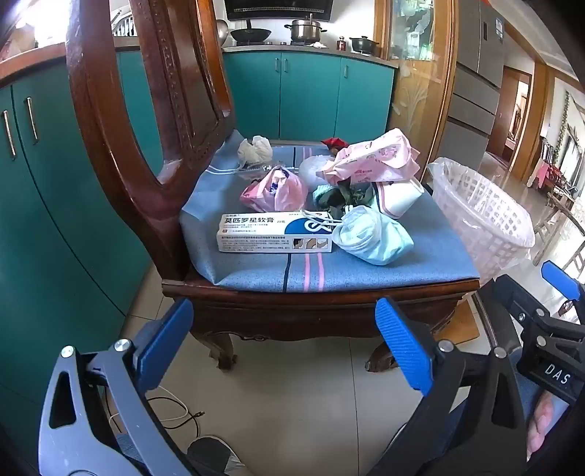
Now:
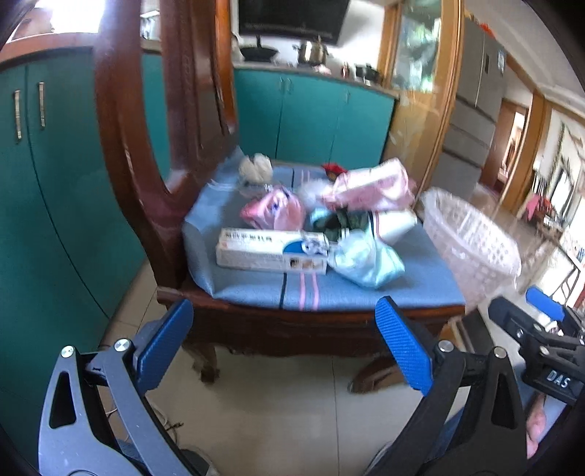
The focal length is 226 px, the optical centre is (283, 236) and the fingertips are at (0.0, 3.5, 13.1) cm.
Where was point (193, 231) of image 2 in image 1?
[192, 220]
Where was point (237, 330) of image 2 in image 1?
[244, 317]
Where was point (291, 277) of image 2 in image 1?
[296, 258]
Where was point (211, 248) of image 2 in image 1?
[212, 235]
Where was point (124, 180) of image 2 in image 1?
[113, 180]
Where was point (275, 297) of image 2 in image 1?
[279, 280]
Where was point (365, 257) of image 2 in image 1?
[370, 233]
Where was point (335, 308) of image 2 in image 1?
[342, 288]
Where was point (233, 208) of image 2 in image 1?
[234, 192]
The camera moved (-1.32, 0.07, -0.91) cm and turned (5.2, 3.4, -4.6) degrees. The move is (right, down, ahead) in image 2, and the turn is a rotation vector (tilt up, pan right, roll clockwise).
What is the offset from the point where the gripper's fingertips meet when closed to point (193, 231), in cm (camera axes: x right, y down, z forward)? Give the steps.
In image 1: (192, 220)
Lens distortion: small
With the camera's turn undone = (192, 220) rotated by (-5.2, -3.4, 4.6) degrees = (177, 232)
Shift in x = 177 - 193 = -16 px
Pixels from centre = 177 - 283 = -106 px
Depth = (focal length * move right - pixels from centre * move ahead) / shift = (226 * (-1.32) - (-106) * (-0.91)) / (-16) = (-298.32 - 96.46) / (-16) = -394.78 / (-16) = 24.7 cm
Right of the camera ~ -10.4 cm
Down from the camera ~ -0.5 cm
Offset = (right, down, depth) - fingertips = (-10.4, -0.5, 24.7) - (0.0, 3.5, 13.1) = (-10.4, -4.0, 11.6) cm
Would closing now pinch that exact spot? no
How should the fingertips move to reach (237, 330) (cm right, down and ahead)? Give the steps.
In image 1: (244, 317)
Lens distortion: too large to triangulate
Depth ~ 24.5 cm
Right of the camera ~ -5.5 cm
Down from the camera ~ 11.1 cm
Offset = (right, down, depth) - fingertips = (-5.5, 11.1, 24.5) - (0.0, 3.5, 13.1) = (-5.5, 7.6, 11.4) cm
Would closing now pinch that exact spot? no
